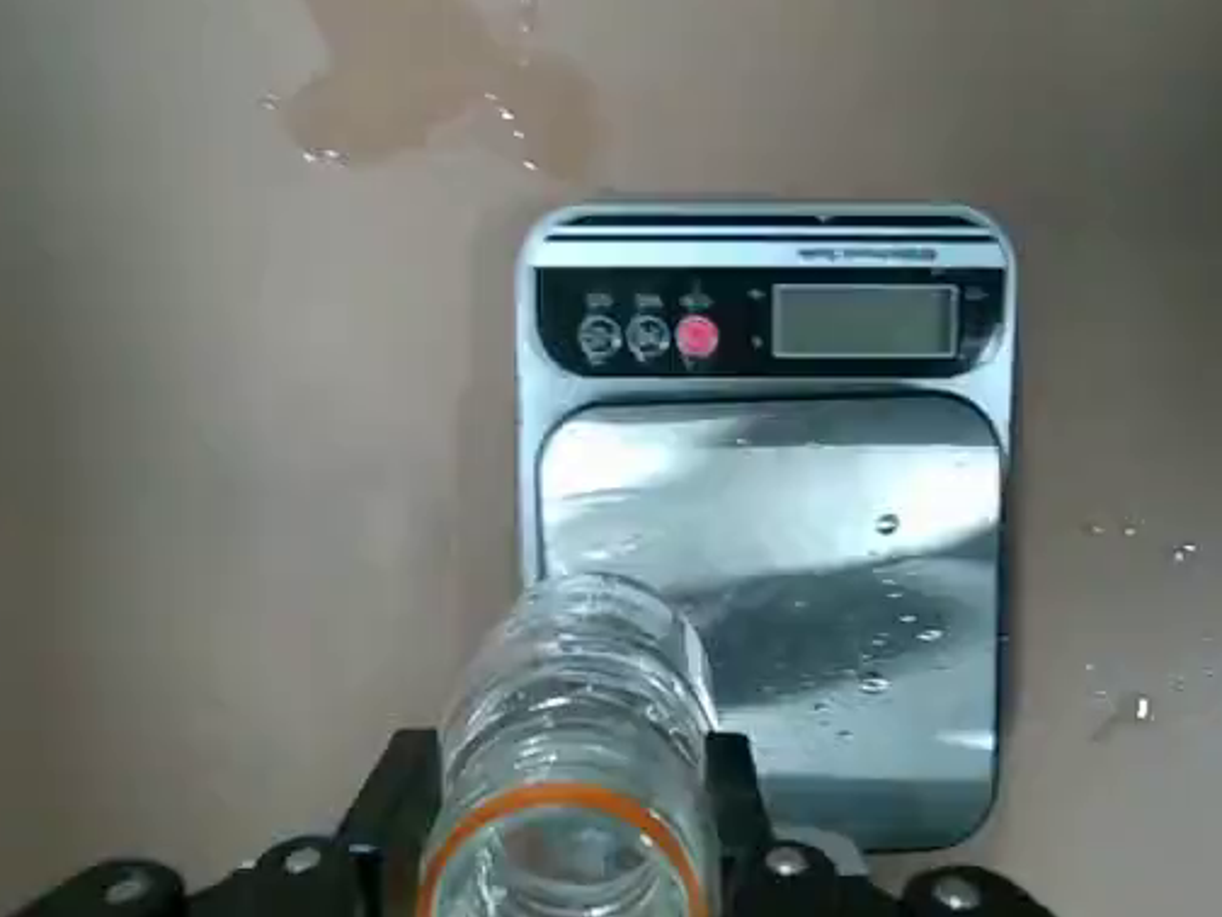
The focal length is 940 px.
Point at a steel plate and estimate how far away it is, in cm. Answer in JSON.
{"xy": [840, 581], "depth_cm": 27.4}
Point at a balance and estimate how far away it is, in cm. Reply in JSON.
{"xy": [767, 532], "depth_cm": 27.3}
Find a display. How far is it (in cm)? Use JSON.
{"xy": [866, 321], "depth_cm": 27.9}
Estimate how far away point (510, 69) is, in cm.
29.1
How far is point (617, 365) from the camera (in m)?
0.279
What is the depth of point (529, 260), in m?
0.276
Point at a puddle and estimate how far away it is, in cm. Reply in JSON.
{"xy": [415, 59], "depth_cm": 29.0}
